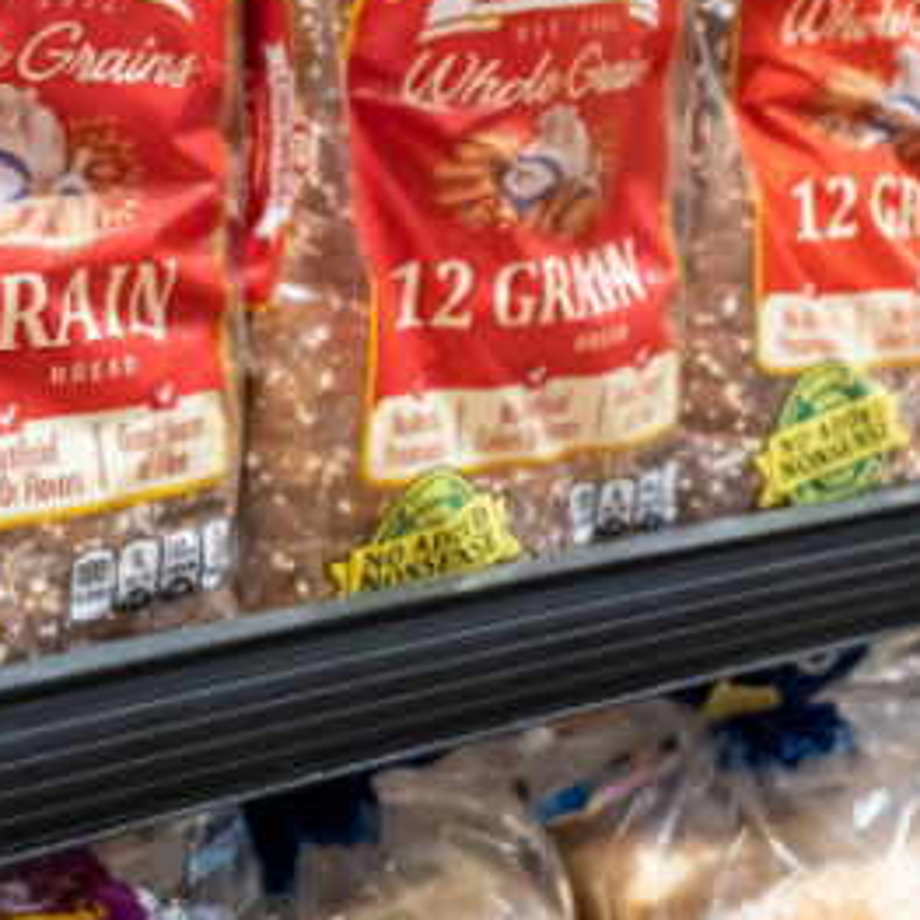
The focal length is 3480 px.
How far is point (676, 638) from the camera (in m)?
1.042
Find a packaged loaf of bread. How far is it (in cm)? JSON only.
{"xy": [453, 148], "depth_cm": 101.4}
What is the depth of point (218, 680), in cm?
94.1
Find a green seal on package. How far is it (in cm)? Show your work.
Pixel: (830, 439)
Opposite edges: (764, 505), (879, 386)
Span in pixels = sqrt((879 - 764)^2 + (505 - 386)^2) = 165 px
Actual span: about 5.3 cm
Depth = focal length * actual span / span in pixels = 3480 * 5.3 / 165 = 111.8 cm
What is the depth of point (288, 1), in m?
1.002
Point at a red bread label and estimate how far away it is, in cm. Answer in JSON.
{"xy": [519, 180], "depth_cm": 102.8}
